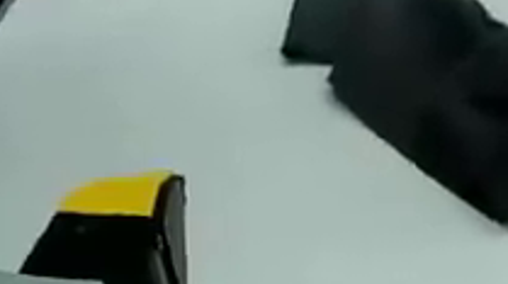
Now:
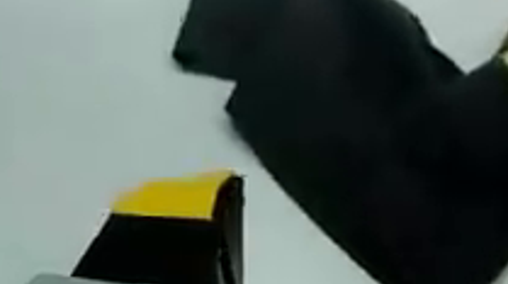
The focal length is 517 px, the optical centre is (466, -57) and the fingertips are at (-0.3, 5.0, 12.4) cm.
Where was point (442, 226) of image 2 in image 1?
[501, 145]
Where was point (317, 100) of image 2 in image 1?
[399, 67]
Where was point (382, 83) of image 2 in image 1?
[449, 46]
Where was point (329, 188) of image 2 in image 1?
[411, 126]
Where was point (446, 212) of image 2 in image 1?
[503, 133]
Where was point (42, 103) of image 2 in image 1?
[167, 105]
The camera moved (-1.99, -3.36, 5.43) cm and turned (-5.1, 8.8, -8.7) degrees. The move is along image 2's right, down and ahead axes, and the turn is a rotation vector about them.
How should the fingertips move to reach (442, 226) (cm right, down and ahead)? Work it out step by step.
In image 1: (501, 145)
Lens distortion: too large to triangulate
Depth ≈ 15.8 cm
Right of the camera ≈ -0.8 cm
Down from the camera ≈ 9.7 cm
From the fingertips = (right, down, depth) - fingertips = (-0.8, 9.7, 15.8) - (-0.3, 5.0, 12.4) = (-0.5, 4.7, 3.4) cm
Between the fingers? no
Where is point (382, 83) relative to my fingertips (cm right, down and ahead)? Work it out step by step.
In image 1: (449, 46)
Lens distortion: small
With the camera's turn undone = (449, 46) rotated by (5.1, -8.8, 8.7) degrees = (357, -9)
Parallax in y = -9 - 83 = -92 px
Pixels from centre = -9 - (-57) = 48 px
Depth = (focal length * move down - pixels from centre * move ahead) / parallax = (517 * (-3.36) - 48 * 5.43) / (-92) = (-1737.12 - 260.64) / (-92) = -1997.76 / (-92) = 21.7 cm
Right of the camera ≈ -3.6 cm
Down from the camera ≈ 6.1 cm
From the fingertips = (right, down, depth) - fingertips = (-3.6, 6.1, 21.7) - (-0.3, 5.0, 12.4) = (-3.3, 1.1, 9.3) cm
Between the fingers? no
